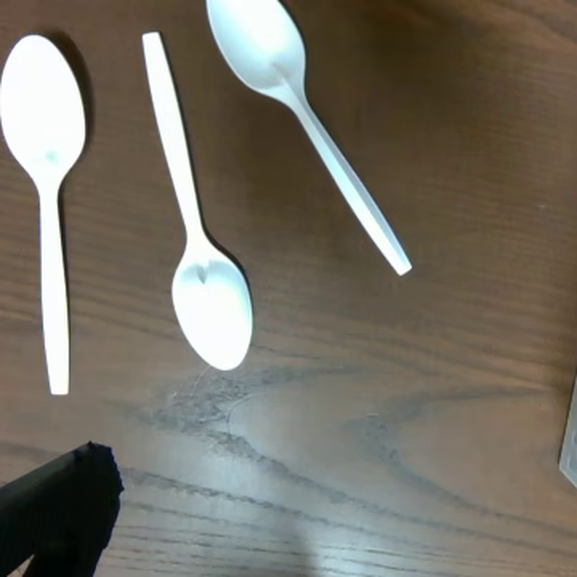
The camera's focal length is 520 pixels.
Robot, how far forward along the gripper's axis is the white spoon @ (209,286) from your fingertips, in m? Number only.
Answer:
0.164
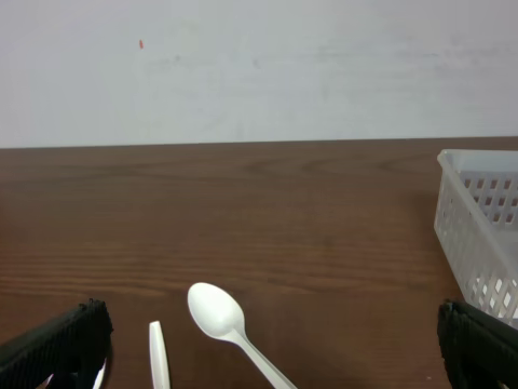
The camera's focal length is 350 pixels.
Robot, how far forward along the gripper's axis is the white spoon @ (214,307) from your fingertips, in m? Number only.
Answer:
0.156
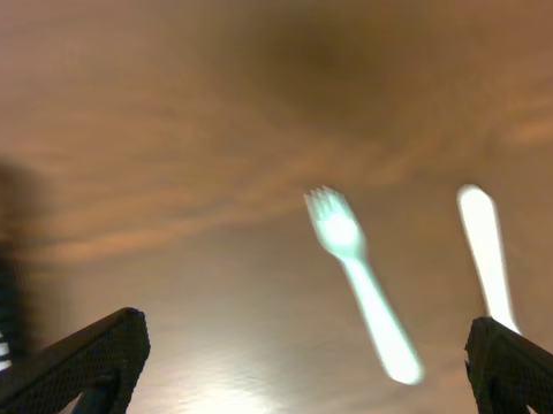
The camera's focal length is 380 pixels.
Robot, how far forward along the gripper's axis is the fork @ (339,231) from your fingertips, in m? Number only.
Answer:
0.191
